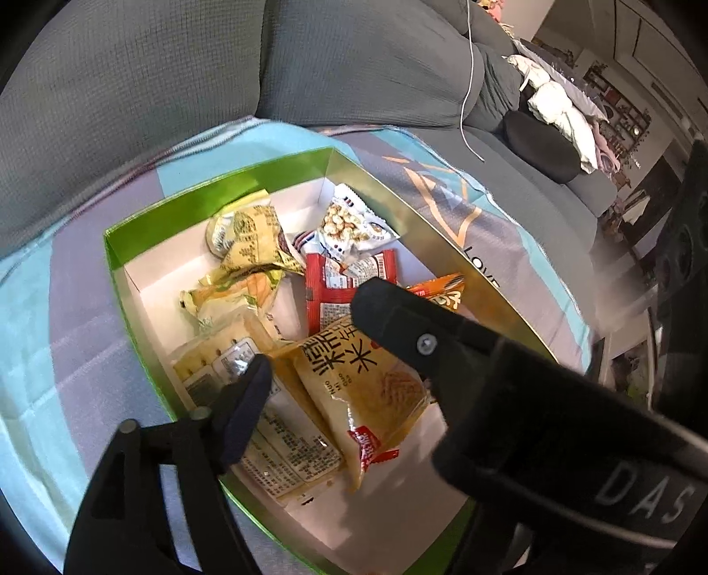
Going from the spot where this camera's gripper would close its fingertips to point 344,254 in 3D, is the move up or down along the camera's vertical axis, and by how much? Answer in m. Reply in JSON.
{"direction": "up", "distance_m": 0.060}

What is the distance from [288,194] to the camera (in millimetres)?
224

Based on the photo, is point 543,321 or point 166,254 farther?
point 543,321

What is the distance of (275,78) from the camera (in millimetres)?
302

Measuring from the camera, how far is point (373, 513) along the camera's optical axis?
0.135m

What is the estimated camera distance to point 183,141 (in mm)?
263

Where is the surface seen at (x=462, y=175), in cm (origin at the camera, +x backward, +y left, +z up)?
(-41.9, -19.0, 19.9)

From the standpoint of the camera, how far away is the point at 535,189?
0.610 m

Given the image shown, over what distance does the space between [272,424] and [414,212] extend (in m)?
0.171

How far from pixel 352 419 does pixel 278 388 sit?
0.129ft

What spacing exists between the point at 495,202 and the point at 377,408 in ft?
1.362

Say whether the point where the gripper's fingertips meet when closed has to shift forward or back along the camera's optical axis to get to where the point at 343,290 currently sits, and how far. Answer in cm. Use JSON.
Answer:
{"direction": "forward", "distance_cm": 5.8}

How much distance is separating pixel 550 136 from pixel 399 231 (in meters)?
1.046

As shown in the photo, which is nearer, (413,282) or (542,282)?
(413,282)

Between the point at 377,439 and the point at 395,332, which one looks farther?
the point at 377,439

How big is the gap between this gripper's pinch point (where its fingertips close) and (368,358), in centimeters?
1.3

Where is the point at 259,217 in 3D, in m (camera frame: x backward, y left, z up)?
(-0.167, 0.062, 0.047)

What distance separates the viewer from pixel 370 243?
0.206m

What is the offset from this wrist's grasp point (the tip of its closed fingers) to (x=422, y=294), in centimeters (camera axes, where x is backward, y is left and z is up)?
(-6.0, -4.9, 3.1)

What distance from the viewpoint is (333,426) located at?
0.118 metres

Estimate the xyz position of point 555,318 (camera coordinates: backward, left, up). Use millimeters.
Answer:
(-299, -279, -40)

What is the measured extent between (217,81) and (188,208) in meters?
0.232

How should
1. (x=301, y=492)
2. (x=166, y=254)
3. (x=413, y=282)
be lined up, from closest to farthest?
(x=301, y=492) → (x=166, y=254) → (x=413, y=282)

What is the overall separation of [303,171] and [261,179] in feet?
0.134

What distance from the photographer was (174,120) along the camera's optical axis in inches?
9.06

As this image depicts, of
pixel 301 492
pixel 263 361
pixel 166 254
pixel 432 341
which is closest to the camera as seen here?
pixel 432 341

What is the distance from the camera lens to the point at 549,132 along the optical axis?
0.730 metres
